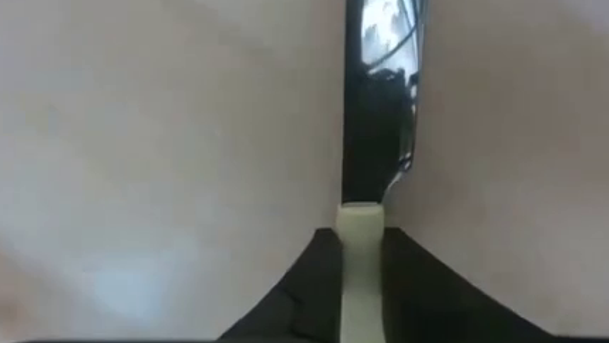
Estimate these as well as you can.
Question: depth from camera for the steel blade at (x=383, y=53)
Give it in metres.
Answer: approx. 0.097 m

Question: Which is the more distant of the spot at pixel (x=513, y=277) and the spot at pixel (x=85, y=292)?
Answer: the spot at pixel (x=85, y=292)

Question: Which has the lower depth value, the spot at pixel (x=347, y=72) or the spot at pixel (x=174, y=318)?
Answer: the spot at pixel (x=347, y=72)

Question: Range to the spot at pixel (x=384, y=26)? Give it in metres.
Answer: approx. 0.096 m

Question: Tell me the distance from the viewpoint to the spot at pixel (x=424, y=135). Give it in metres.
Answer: approx. 0.104 m

